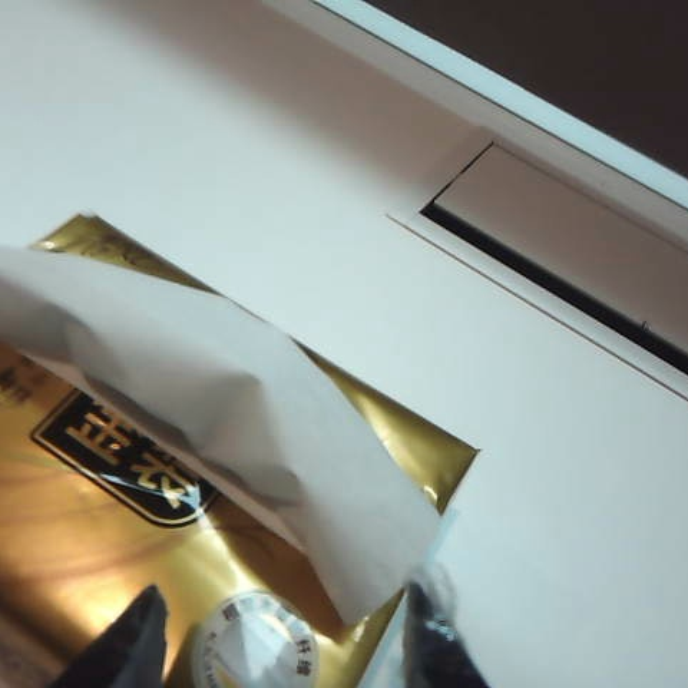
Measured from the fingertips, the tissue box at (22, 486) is 7.2 cm away.
